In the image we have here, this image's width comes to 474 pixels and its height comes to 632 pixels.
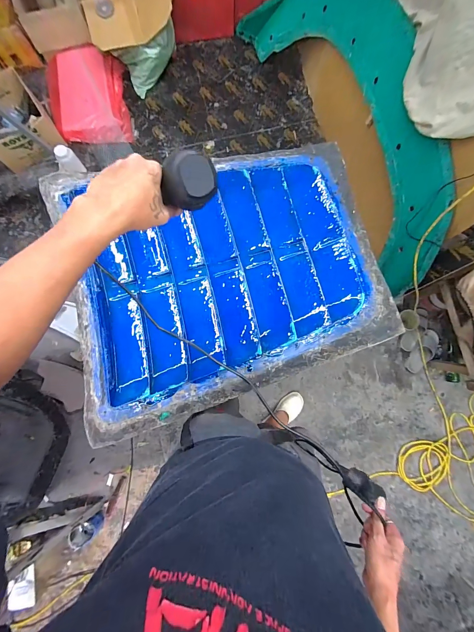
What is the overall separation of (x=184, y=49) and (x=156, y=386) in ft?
7.098

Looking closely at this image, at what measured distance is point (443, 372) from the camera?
1431 millimetres

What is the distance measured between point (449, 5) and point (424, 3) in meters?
0.250

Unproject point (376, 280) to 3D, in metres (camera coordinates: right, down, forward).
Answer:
(0.360, -0.090, 0.691)

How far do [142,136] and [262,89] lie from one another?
830 mm

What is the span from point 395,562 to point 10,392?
1.604m

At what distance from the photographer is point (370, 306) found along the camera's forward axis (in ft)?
2.206

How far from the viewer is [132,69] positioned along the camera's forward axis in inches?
63.49

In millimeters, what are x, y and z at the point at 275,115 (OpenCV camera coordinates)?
(242, -1252, 1677)

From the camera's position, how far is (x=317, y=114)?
1681mm

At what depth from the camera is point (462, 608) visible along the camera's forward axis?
1.256 metres

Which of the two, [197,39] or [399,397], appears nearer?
[399,397]

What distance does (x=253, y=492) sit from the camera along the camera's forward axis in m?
0.284

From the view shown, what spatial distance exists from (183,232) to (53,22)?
1.994 metres

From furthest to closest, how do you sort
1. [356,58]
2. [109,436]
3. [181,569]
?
1. [356,58]
2. [109,436]
3. [181,569]

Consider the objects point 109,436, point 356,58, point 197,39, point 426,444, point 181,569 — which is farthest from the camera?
point 197,39

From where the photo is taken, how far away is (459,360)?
4.666 feet

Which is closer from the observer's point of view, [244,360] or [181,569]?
[181,569]

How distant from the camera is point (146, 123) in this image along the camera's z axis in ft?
5.338

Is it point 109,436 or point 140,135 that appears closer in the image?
point 109,436

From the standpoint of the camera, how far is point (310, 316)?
68.4cm

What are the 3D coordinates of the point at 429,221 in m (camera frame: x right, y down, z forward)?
(0.775, -0.382, 1.084)

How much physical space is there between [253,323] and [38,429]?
4.375ft
